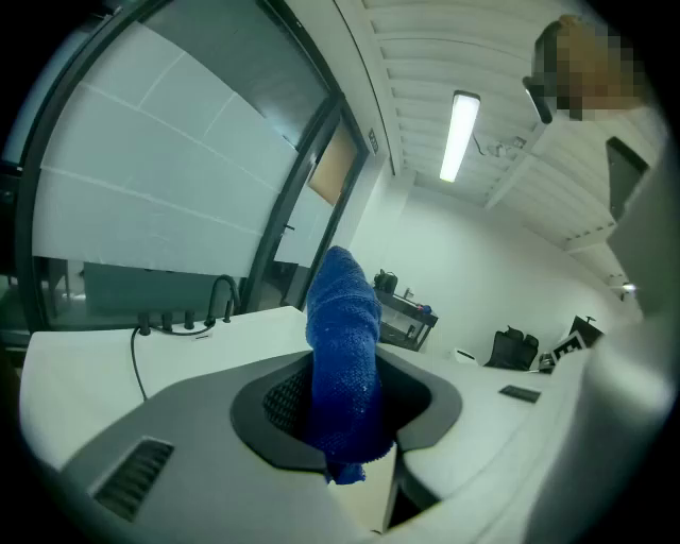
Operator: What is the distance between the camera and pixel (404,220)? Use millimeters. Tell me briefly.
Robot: Pixel (404,220) has a depth from the camera of 2211 mm.
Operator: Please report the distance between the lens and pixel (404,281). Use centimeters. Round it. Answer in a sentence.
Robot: The estimated depth of pixel (404,281) from the camera is 220 cm.
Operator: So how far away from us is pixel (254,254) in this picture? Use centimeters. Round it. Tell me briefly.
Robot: The depth of pixel (254,254) is 120 cm.
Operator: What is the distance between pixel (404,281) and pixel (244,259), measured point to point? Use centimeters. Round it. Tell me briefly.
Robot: The 3D distance between pixel (404,281) and pixel (244,259) comes to 198 cm.
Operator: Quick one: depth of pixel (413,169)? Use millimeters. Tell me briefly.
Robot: The depth of pixel (413,169) is 2082 mm.
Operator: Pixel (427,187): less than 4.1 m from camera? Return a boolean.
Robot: True
